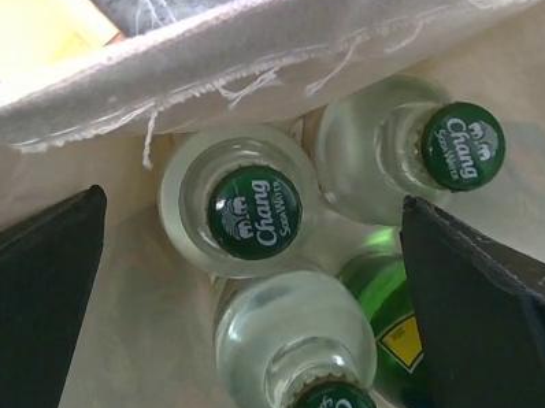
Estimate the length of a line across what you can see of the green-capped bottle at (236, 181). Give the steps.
Physical size ≈ 5.0 cm
Opposite edges: (233, 129), (244, 275)
Apparent size = sqrt((244 - 233)^2 + (275 - 129)^2) = 146 px
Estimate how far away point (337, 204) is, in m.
0.221
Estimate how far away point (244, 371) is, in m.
0.188
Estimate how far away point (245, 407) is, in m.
0.186
